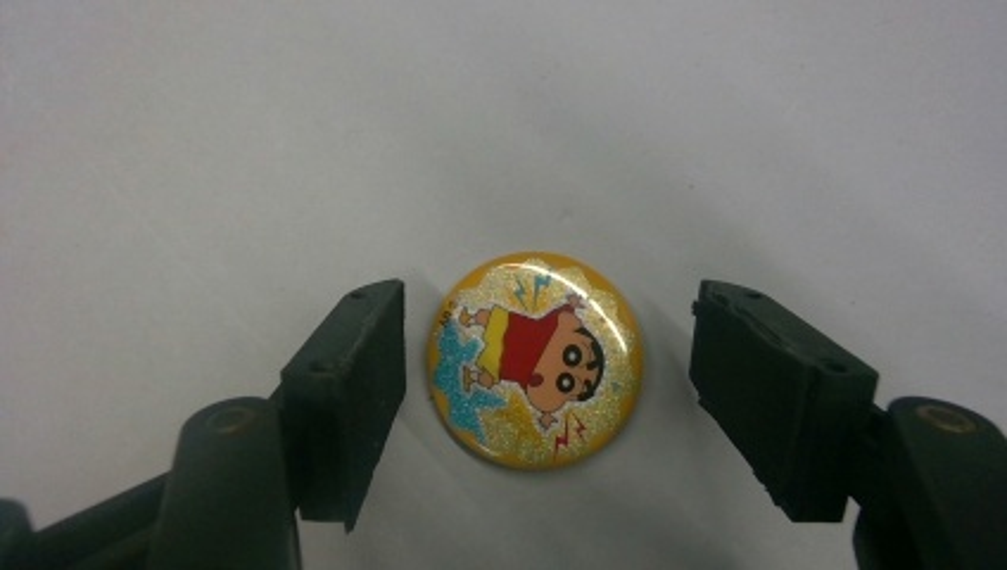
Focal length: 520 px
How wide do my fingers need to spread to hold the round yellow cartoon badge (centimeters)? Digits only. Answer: 4.3
